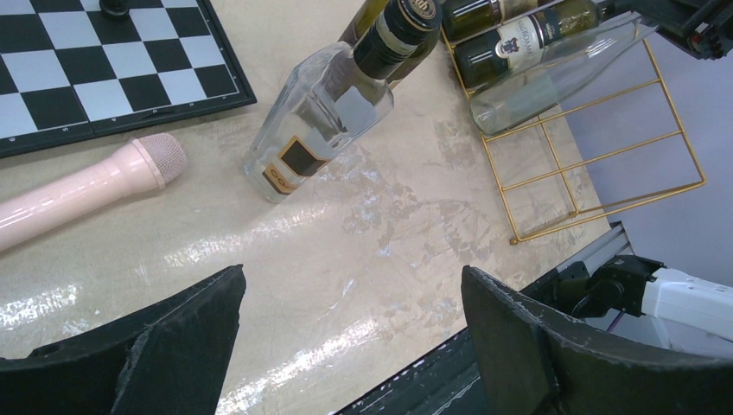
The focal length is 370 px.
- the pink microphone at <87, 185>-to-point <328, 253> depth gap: 133 mm.
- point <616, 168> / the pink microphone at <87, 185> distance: 884 mm.
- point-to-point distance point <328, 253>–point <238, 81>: 219 mm.
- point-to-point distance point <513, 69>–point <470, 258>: 304 mm.
